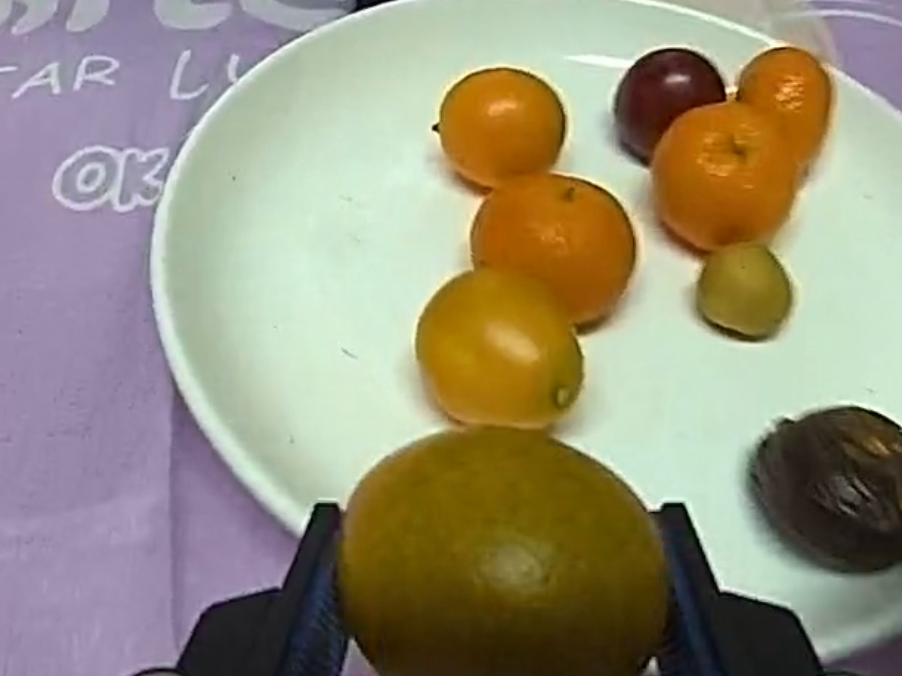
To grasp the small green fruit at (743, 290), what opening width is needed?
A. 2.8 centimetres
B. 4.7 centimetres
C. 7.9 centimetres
A.
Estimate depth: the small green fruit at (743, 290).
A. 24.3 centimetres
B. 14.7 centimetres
A.
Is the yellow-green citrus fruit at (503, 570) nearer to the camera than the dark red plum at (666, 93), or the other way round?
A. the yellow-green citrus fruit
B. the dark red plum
A.
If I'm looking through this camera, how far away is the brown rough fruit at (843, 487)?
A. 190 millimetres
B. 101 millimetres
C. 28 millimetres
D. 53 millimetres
A.
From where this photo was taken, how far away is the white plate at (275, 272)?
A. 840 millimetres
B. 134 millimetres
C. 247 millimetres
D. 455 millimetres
C.
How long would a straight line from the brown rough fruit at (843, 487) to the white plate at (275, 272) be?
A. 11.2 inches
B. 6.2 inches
B.
